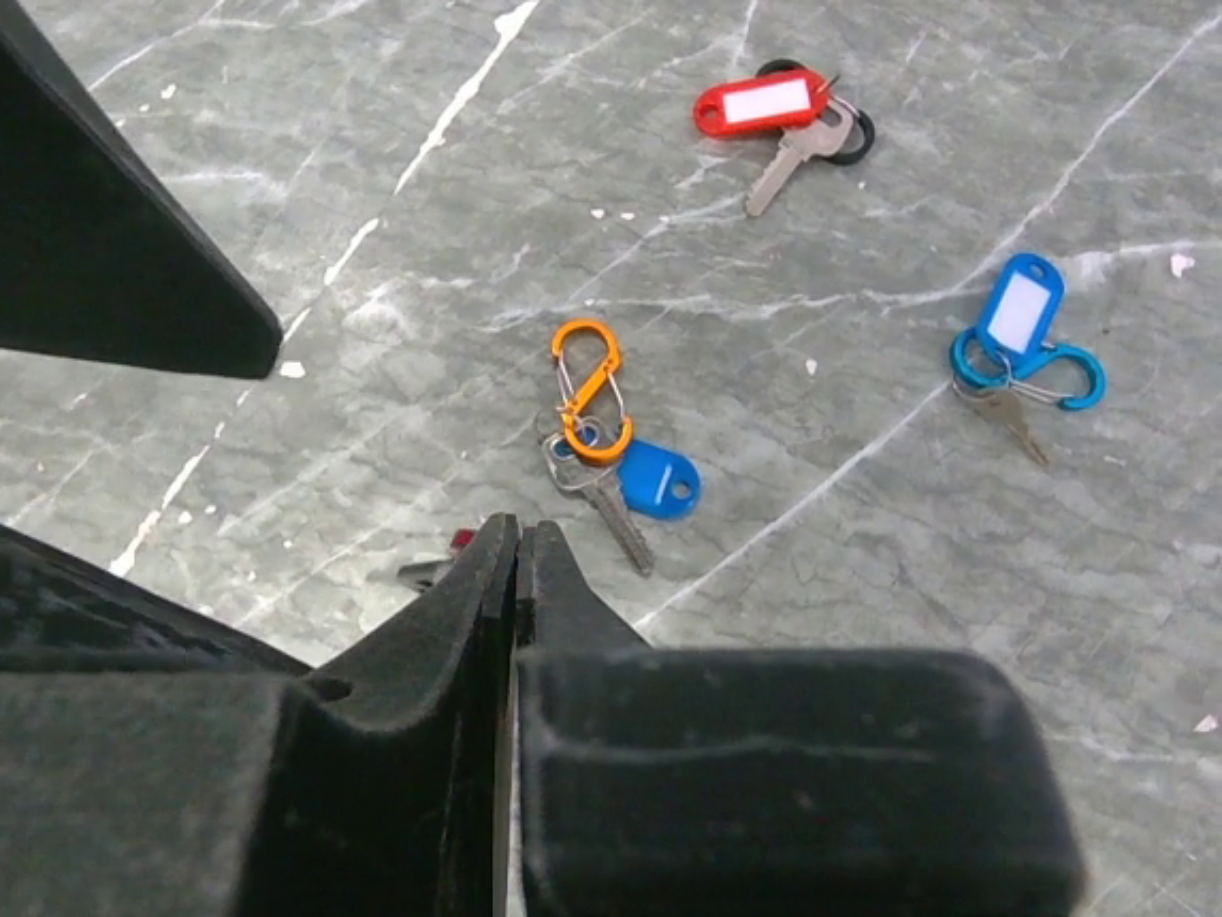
If the orange carabiner at [574, 397] were spun around to face directly toward the blue key tag at [1020, 308], which side of the picture would it be facing, right or left?
Answer:
right
If the metal key at [822, 137] is pushed straight away from the blue key tag at [1020, 308], which way does the metal key at [822, 137] slide in the image, right or left?
Answer:
left
A person stands across from the camera looking straight at it. To that person, is the orange carabiner at [574, 397] on the right or left side of the red key tag at [788, 99]?
Answer:
right
Which side of the blue carabiner at [1048, 355] is the metal key at [822, 137] on, right or left?
Answer:
left
